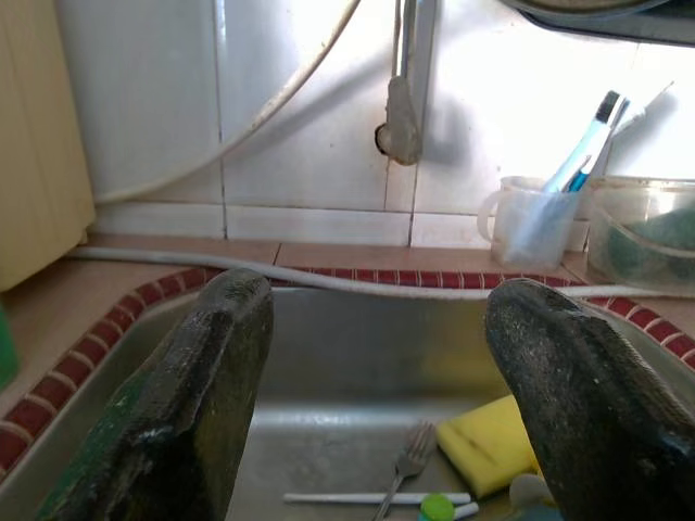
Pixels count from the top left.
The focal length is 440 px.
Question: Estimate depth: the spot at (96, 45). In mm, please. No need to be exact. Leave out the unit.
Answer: 376

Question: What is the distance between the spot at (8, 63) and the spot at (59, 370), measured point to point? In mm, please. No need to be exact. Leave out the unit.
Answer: 202

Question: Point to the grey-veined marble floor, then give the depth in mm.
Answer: can't see any grey-veined marble floor

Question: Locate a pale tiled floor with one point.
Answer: can't see any pale tiled floor

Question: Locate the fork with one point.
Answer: (407, 466)

